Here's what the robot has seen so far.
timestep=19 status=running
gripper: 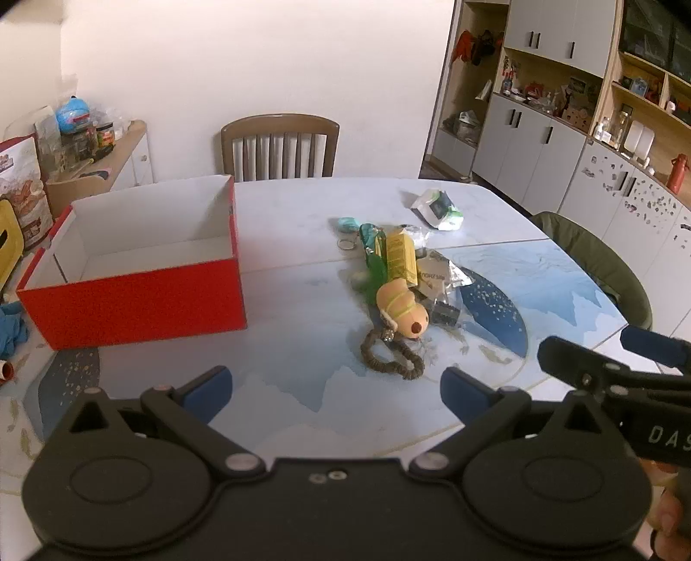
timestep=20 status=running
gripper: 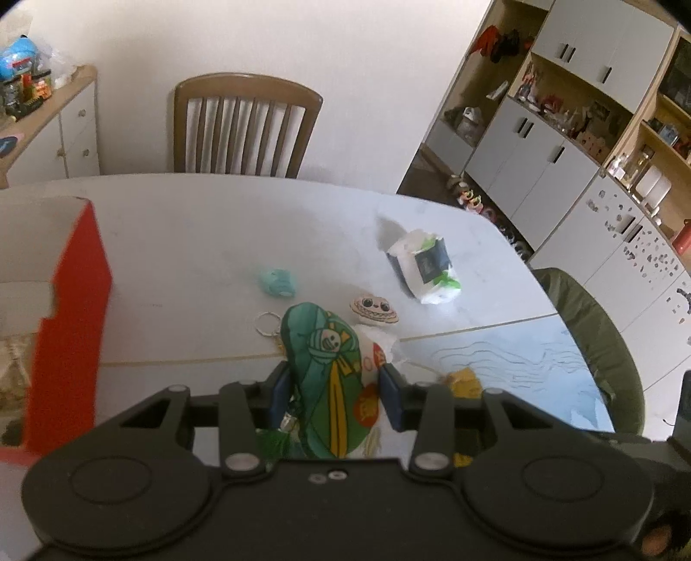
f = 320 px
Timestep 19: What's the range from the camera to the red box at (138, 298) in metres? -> Somewhere near 0.273 m.
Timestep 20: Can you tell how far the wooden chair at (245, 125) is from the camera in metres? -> 0.843 m from the camera.
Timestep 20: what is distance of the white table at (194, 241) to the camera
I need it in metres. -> Roughly 0.334 m.
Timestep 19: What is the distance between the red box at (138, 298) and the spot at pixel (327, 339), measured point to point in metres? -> That's roughly 0.225 m.
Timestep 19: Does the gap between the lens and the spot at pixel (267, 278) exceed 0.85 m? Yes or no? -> No
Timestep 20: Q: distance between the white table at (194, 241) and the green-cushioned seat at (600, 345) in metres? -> I get 0.735 m.
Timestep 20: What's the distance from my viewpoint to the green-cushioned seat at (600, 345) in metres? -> Its depth is about 0.498 m.
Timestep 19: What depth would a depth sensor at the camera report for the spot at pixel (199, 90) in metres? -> Depth: 0.826 m.
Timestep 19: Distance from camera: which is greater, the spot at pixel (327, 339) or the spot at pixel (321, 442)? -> My answer is the spot at pixel (327, 339).
